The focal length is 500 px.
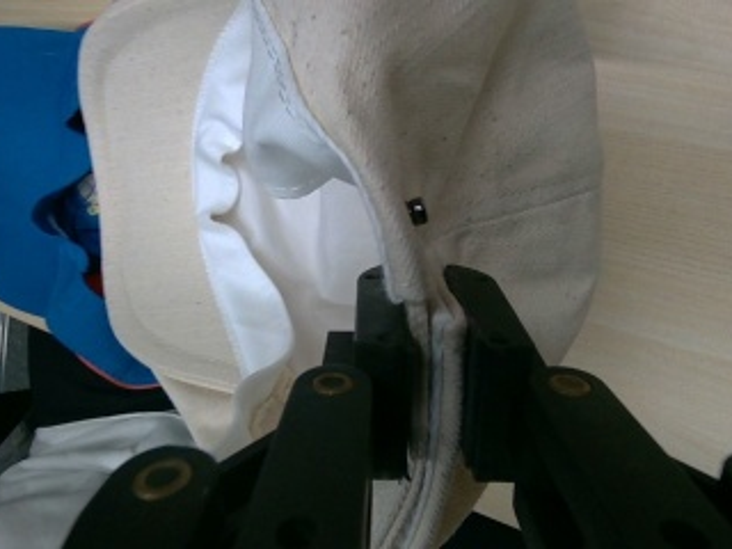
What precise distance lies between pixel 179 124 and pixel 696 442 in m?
0.28

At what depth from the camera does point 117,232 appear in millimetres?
257

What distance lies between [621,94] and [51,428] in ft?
1.70

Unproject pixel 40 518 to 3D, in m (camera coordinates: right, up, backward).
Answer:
(-0.239, -0.179, -0.369)

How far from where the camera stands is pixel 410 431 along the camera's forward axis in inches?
3.23

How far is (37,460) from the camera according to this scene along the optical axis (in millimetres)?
433

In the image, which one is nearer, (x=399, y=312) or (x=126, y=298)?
(x=399, y=312)

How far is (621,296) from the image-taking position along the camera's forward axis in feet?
0.69

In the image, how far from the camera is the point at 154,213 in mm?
255

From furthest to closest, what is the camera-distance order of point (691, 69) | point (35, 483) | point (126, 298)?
point (35, 483) → point (126, 298) → point (691, 69)

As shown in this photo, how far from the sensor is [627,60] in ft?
0.66

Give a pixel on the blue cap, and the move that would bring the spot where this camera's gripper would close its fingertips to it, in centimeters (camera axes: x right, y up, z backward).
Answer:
(19,138), offset (-23.1, 9.3, -20.6)

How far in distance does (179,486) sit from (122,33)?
0.742 ft

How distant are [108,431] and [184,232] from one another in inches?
10.46

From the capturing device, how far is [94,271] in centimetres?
28.6

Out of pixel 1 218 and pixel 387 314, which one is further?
pixel 1 218

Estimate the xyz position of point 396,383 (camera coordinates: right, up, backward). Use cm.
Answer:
(0.5, -1.7, -7.7)

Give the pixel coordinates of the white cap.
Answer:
(444, 147)

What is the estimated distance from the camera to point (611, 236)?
21.0 cm
